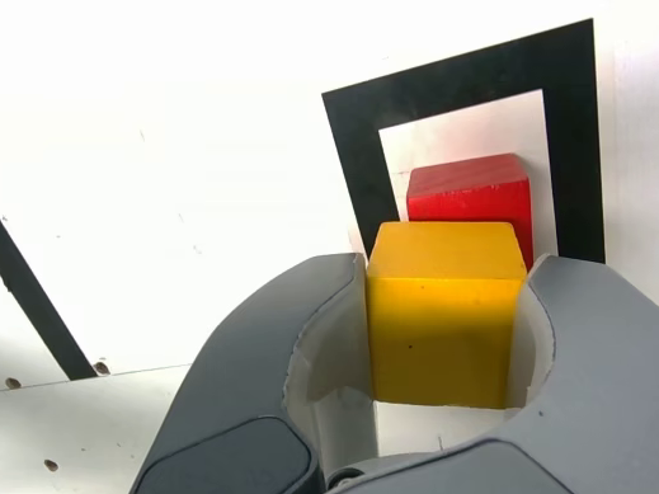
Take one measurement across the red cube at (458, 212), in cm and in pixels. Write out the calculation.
True size ≈ 3.6 cm
Opposite edges: (410, 215), (530, 210)
Size in pixels = √((530 - 410)² + (215 - 210)²) = 120 px
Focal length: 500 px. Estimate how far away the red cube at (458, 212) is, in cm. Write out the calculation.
Distance = focal length × true size / size in pixels = 500 × 3.6 / 120 = 15.0 cm
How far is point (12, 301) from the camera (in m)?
0.261
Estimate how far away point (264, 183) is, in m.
0.210
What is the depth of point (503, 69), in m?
0.177
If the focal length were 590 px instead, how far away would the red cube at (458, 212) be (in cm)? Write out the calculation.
Distance = focal length × true size / size in pixels = 590 × 3.6 / 120 = 17.7 cm
